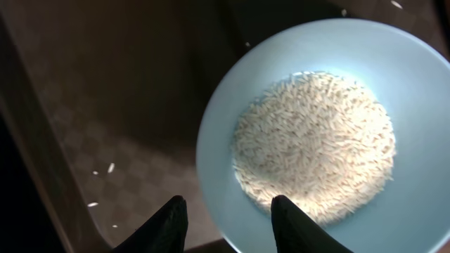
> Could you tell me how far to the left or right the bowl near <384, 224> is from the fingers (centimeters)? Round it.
9 centimeters right.
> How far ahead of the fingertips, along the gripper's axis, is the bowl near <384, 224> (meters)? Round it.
Approx. 0.02 meters.
